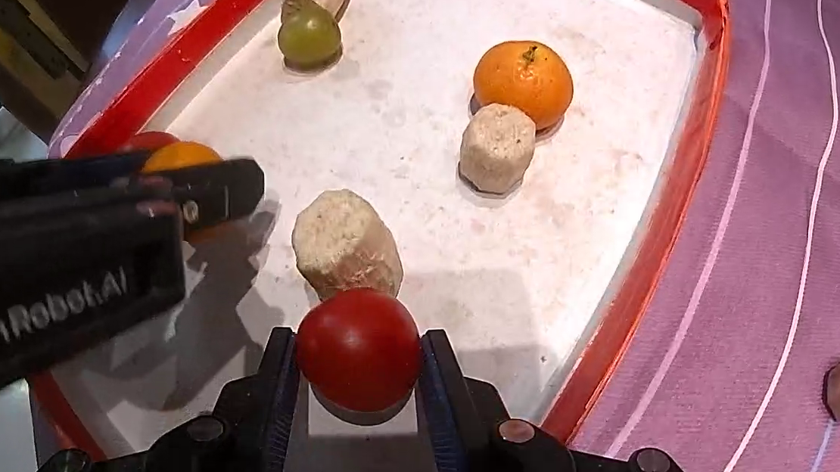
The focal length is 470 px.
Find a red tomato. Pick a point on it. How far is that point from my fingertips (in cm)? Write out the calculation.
Where the fingertips would meet: at (357, 349), depth ≈ 12.9 cm
Red tomato: at (359, 342), depth ≈ 10.5 cm
Ahead = object depth - fingertip depth = 10.5 - 12.9 = -2.4 cm
Right of the fingertips ≈ 0.0 cm
Down from the fingertips ≈ -0.8 cm
Total distance = √(ahead² + right² + down²) = √((-2.4)² + 0.0² + (-0.8)²) = 2.5 cm
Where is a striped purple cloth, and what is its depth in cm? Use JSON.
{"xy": [732, 321], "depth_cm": 11.5}
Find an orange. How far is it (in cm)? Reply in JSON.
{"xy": [522, 76], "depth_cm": 14.0}
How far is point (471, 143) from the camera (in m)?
0.14
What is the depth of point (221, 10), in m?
0.20
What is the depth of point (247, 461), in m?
0.07
